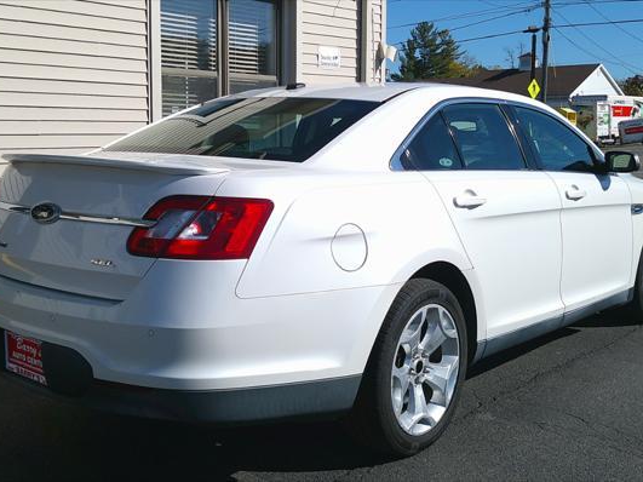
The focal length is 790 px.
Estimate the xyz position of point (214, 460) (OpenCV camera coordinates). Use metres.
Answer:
(-0.48, 0.99, 3.55)

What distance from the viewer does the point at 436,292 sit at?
350 centimetres

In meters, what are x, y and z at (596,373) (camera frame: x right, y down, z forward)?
(1.66, 0.80, 4.79)

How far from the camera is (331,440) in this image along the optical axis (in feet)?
12.4

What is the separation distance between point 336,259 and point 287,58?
6314mm

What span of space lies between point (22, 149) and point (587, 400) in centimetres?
478

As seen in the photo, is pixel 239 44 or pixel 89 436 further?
pixel 239 44

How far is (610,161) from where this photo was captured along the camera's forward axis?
5.23 meters

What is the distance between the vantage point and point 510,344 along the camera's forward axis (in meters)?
4.20

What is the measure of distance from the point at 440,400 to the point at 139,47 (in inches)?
195

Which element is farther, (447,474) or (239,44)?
(239,44)

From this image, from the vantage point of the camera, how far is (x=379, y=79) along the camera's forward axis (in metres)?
10.1

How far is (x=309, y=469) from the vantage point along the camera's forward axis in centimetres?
345

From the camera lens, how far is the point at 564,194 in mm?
4585

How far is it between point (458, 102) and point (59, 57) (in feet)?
12.9

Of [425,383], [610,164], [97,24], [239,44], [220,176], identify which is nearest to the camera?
[220,176]

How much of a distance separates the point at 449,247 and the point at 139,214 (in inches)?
56.5

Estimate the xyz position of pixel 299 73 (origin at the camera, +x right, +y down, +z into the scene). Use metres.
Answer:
(-0.25, -1.90, 8.97)

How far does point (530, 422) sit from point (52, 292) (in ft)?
7.91

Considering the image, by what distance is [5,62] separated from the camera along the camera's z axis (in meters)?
6.28

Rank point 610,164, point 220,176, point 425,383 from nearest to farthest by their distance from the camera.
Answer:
1. point 220,176
2. point 425,383
3. point 610,164

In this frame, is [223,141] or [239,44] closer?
[223,141]

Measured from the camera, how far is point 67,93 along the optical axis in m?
6.74
